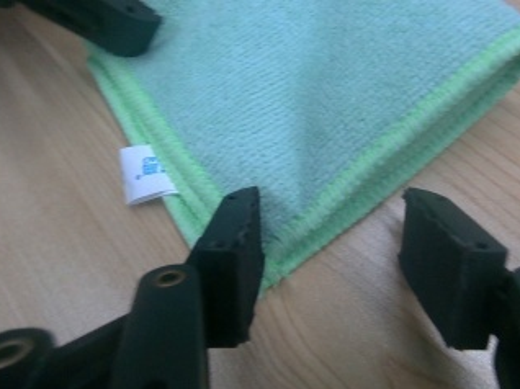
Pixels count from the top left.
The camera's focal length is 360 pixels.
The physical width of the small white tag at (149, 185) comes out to 1.3 cm.
